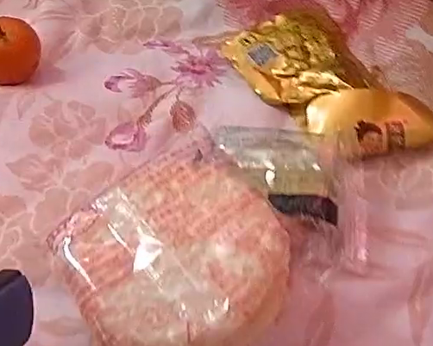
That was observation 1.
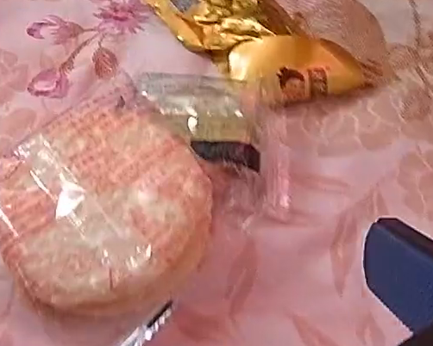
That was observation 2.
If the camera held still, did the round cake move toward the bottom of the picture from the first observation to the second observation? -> no
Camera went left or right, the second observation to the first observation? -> left
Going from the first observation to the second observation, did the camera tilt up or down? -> down
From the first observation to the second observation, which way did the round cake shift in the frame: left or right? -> left
